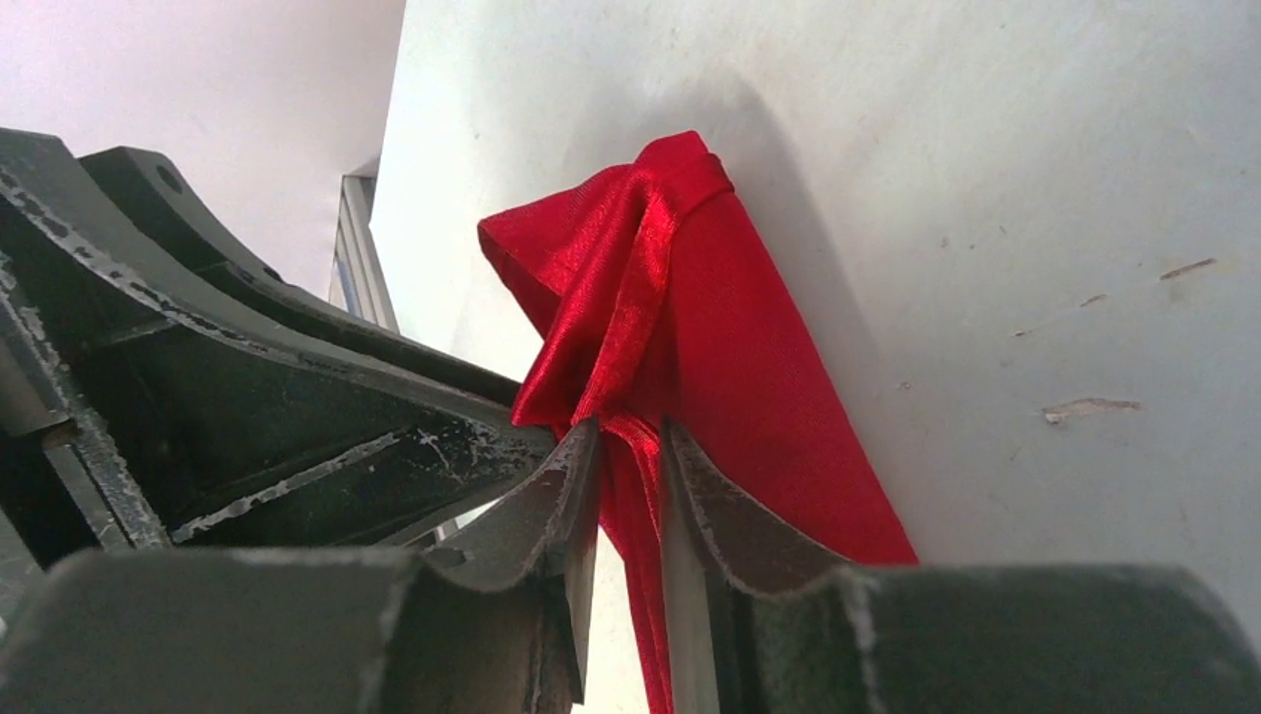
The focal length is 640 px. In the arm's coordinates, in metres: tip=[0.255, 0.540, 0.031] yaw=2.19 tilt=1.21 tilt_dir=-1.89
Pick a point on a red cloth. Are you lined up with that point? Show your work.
Red cloth: at (632, 264)
Going straight down, the gripper lands at: (681, 424)
Gap right in the picture: about 0.015 m, ignoring height (the point only appears left of the landing spot because of the viewpoint)
Gap up in the picture: about 0.036 m
Picture right, in the arm's axes = (cos(yaw), sin(yaw)) = (cos(2.19), sin(2.19)) = (-0.580, 0.814)
Picture up, in the arm's axes = (-sin(yaw), cos(yaw)) = (-0.814, -0.580)
Move = gap right * picture right + gap up * picture up = 0.015 * (-0.580, 0.814) + 0.036 * (-0.814, -0.580) = (-0.038, -0.009) m
New position = tip + move = (0.255, 0.540) + (-0.038, -0.009) = (0.217, 0.531) m
Length of the move = sqrt((-0.038)^2 + (-0.009)^2) = 0.039 m
Lined up (within 0.02 m)? 0.039 >= 0.02, so no
